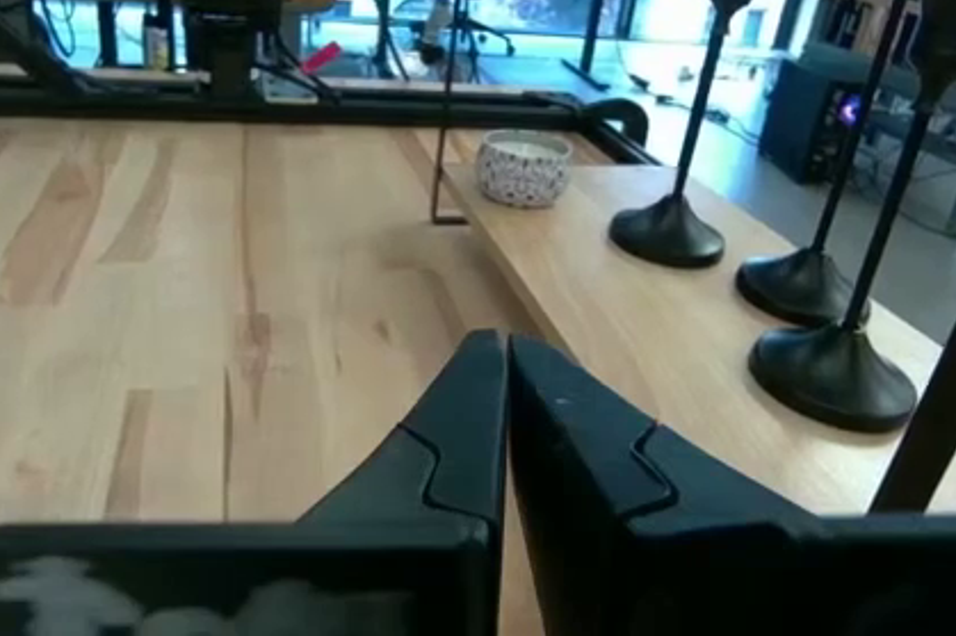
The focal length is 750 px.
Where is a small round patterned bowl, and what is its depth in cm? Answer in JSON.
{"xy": [523, 156], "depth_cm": 50.1}
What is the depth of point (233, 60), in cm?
70.0
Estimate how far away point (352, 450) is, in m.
0.33
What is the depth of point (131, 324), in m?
0.39
